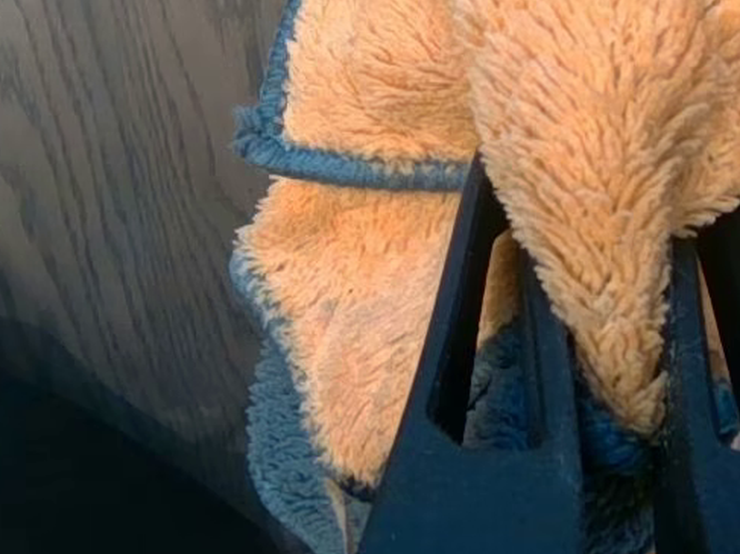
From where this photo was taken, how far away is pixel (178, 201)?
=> approximately 50.4 centimeters
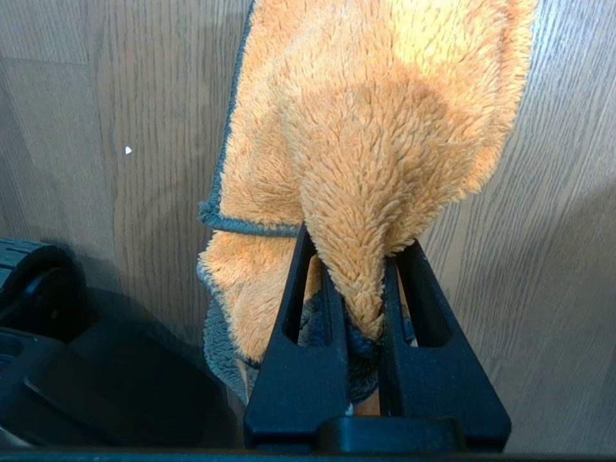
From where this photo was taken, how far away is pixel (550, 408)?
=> approximately 52.3 centimeters
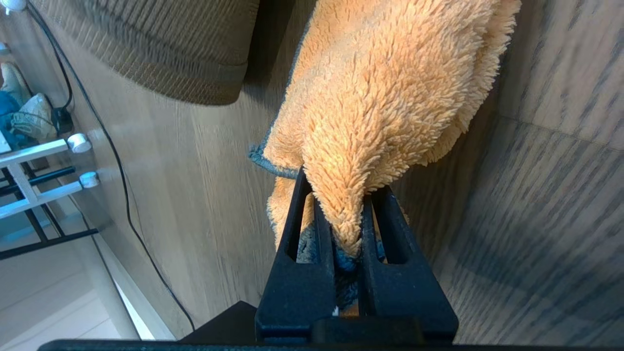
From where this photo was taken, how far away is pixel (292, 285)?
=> approximately 7.7 centimeters
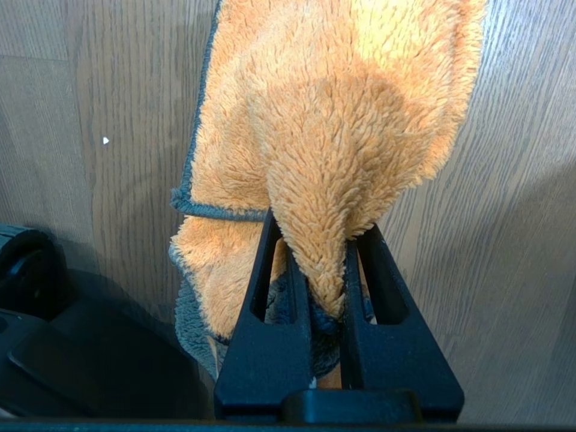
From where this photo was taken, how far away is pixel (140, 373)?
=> approximately 46.7 centimeters
